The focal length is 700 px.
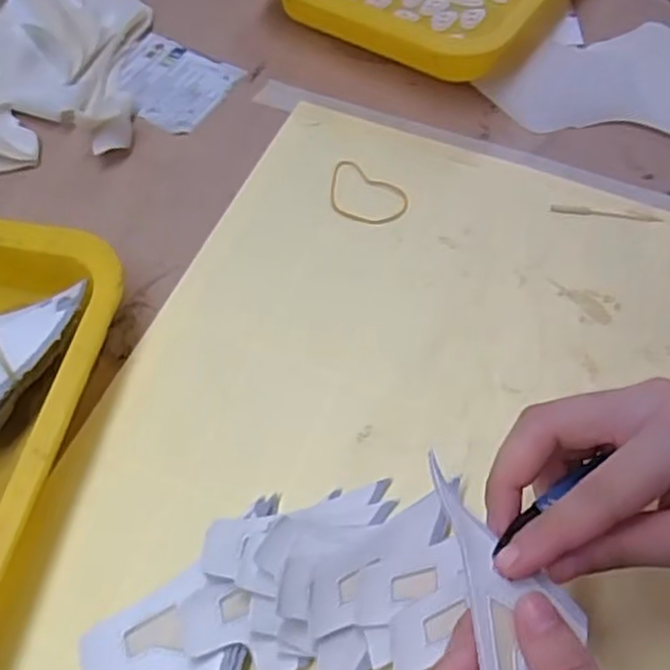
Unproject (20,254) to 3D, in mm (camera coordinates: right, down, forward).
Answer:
(-165, -43, 370)

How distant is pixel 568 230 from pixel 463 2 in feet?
0.708

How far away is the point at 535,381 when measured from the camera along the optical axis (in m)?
0.369

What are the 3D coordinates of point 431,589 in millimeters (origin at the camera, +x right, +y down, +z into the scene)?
(43, 111, 312)

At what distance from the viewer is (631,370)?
0.376 metres

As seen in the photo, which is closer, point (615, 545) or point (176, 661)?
point (615, 545)

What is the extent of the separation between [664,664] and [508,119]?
1.065ft

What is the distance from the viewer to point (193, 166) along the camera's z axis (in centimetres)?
44.1

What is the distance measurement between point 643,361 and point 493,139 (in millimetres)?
172

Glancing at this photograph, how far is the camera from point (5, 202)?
42.8 cm

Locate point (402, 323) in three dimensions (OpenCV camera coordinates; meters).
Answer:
(0.037, -0.007, 0.383)

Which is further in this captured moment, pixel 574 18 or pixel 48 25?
pixel 574 18

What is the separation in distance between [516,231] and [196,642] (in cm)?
27.7

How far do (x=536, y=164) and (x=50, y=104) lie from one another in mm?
314

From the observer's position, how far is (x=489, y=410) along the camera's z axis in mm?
363

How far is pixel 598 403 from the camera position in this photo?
0.259m

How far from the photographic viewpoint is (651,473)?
23.7 centimetres

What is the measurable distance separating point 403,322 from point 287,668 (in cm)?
17.8

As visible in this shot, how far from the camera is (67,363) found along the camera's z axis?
1.107ft

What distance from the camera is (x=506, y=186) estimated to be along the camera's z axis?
42.8cm

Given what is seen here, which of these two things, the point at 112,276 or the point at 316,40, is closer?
the point at 112,276

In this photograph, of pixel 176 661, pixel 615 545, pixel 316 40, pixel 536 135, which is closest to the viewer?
pixel 615 545

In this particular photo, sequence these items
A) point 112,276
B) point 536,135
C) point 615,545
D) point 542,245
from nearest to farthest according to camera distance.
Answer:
point 615,545
point 112,276
point 542,245
point 536,135
